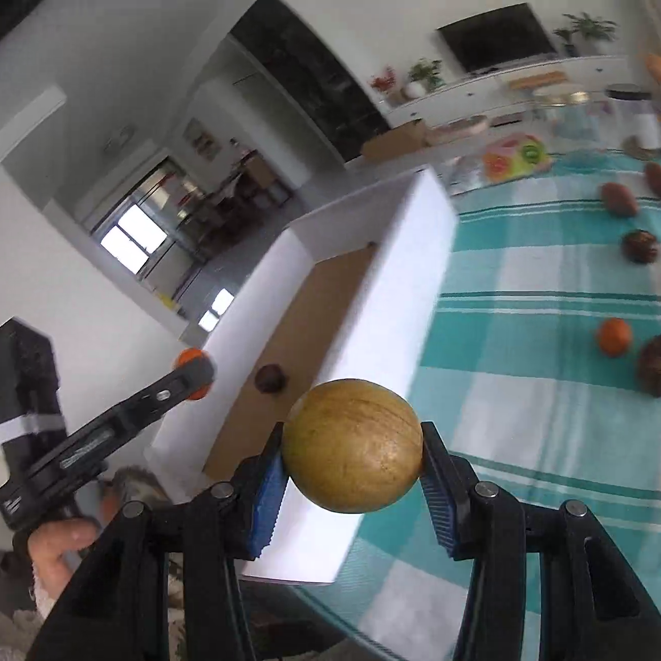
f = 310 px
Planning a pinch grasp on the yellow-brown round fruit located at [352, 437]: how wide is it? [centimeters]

4.5

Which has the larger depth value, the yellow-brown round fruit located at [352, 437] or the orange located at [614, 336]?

orange

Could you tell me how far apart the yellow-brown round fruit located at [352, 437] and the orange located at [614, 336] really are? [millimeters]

220

